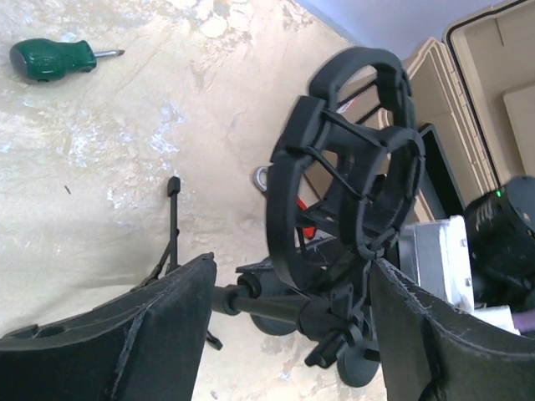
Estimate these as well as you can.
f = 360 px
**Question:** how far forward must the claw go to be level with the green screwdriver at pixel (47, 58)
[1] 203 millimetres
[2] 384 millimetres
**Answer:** 1

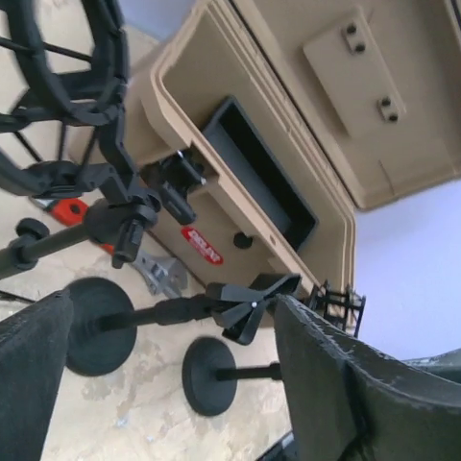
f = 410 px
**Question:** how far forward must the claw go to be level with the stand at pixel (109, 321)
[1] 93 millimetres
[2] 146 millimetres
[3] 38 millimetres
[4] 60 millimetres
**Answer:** 2

